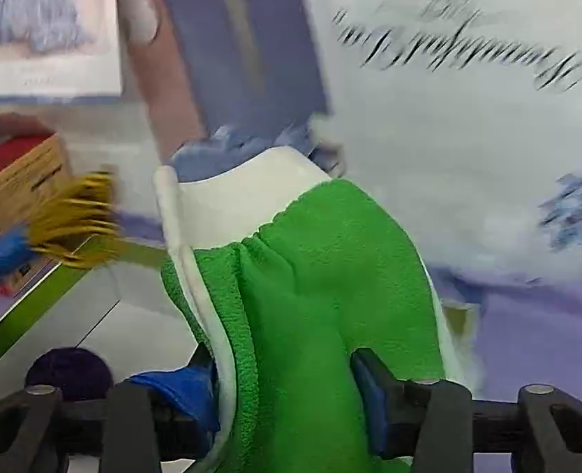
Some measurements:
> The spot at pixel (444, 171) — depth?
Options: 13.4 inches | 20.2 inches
13.4 inches
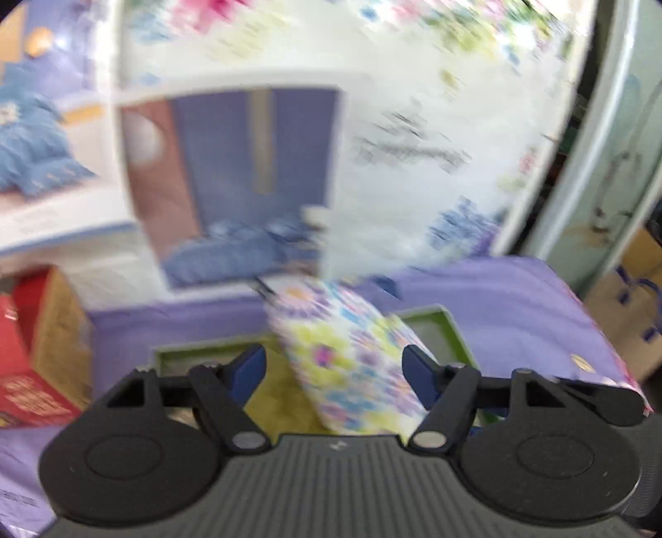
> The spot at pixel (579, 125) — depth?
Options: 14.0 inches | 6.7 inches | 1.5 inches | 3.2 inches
14.0 inches
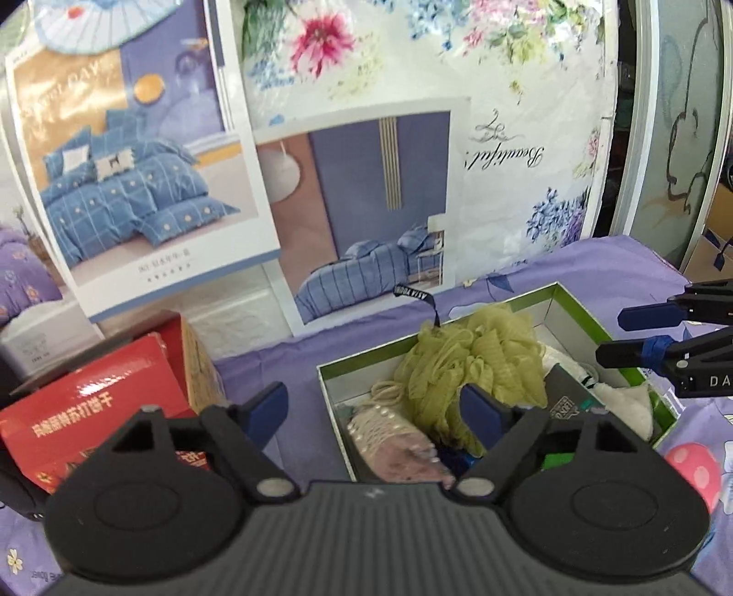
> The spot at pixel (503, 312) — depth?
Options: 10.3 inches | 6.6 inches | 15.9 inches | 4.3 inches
10.3 inches
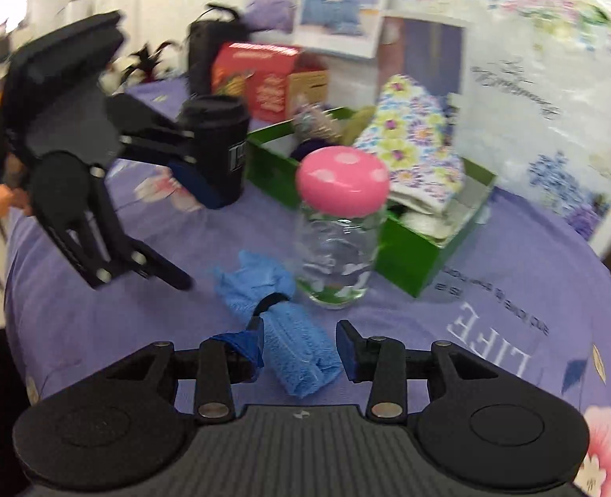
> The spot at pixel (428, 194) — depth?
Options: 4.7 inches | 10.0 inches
10.0 inches
